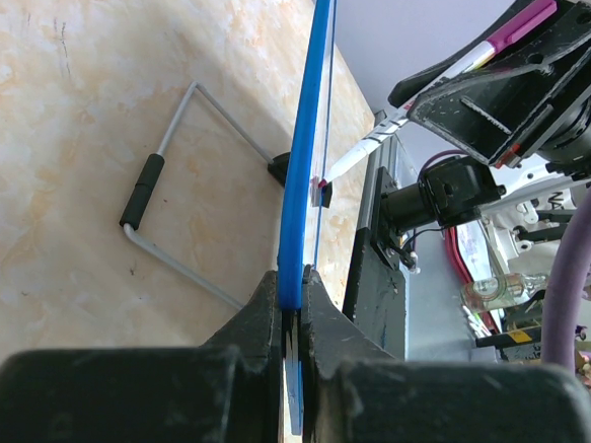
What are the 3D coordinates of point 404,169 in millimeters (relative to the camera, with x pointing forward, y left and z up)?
(812, -223, 105)

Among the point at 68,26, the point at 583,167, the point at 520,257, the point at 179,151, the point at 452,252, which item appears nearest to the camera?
the point at 68,26

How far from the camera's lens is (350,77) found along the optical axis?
711 millimetres

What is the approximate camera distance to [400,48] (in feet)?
2.41

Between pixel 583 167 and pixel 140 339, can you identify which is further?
pixel 583 167

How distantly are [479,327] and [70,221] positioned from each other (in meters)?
0.89

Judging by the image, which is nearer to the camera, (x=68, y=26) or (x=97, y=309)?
(x=97, y=309)

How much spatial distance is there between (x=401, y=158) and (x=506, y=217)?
0.94 metres

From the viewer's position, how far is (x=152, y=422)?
0.03 meters

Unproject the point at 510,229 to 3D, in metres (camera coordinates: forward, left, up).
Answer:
(1.539, -0.835, -0.032)

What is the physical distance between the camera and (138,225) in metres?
0.22

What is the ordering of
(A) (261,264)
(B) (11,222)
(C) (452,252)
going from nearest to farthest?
(B) (11,222) → (A) (261,264) → (C) (452,252)

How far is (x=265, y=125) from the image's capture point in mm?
390

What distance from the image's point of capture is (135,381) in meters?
0.03

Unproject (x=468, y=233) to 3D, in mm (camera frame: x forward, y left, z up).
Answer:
(1055, -461, -33)

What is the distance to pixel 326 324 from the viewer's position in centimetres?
9.1

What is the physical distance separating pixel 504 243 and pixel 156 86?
61.12 inches

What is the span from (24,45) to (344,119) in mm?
461

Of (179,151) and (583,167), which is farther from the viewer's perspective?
(583,167)

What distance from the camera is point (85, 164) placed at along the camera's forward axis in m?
0.21

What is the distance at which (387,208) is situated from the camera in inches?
22.62

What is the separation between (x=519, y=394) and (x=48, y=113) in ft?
0.76

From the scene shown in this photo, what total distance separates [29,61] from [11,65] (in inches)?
0.42
